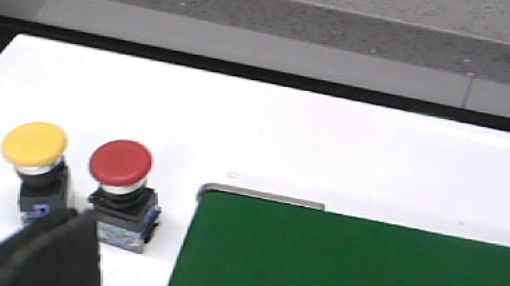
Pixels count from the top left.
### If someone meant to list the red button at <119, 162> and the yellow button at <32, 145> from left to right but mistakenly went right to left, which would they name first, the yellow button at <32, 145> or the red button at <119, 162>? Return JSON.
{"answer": "the red button"}

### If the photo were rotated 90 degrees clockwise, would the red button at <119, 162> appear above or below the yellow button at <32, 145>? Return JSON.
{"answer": "below"}

